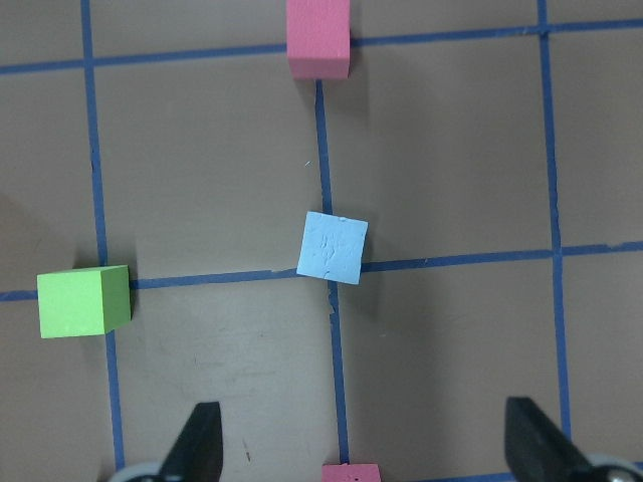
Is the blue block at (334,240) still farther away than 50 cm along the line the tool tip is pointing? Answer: no
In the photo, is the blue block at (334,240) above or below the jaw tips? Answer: above
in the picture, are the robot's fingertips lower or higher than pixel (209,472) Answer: higher
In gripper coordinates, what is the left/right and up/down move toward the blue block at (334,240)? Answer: left 0.5 cm, up 2.9 cm
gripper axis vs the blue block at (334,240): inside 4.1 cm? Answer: yes
